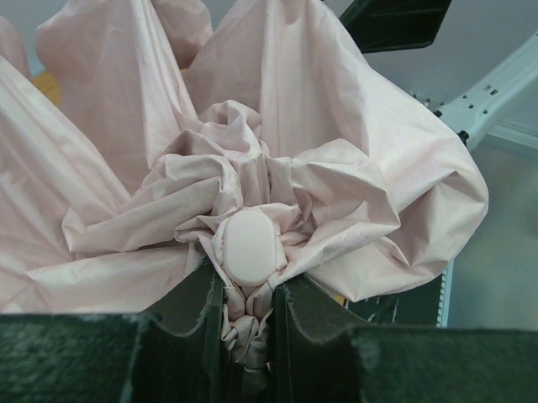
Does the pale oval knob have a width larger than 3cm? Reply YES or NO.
NO
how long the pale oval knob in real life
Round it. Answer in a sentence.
Measured along its longest side, the pale oval knob is about 2cm.
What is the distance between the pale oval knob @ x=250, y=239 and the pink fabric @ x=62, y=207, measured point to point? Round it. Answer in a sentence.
The segment joining the pale oval knob @ x=250, y=239 and the pink fabric @ x=62, y=207 has a length of 12cm.
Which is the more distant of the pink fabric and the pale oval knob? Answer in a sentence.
Of the pink fabric and the pale oval knob, the more distant from the viewpoint is the pink fabric.
